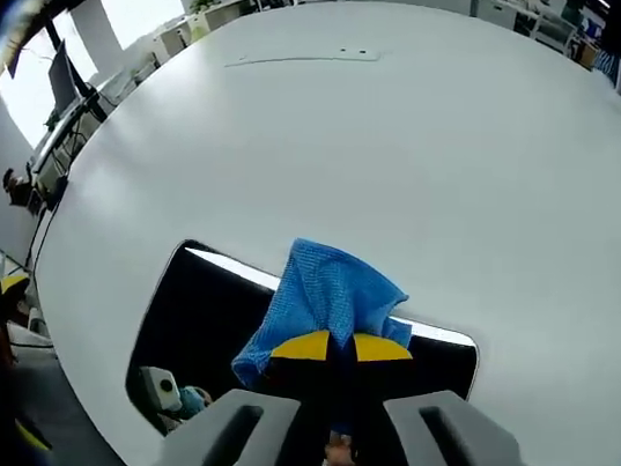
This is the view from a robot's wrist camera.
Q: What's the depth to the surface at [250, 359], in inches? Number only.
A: 4.3
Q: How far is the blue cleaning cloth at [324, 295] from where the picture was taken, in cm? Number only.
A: 11.5
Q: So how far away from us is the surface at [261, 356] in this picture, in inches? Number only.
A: 4.3
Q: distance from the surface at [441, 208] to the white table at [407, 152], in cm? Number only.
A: 6.2
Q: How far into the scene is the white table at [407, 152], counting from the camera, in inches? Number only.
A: 7.5
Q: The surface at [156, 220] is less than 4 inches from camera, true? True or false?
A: False
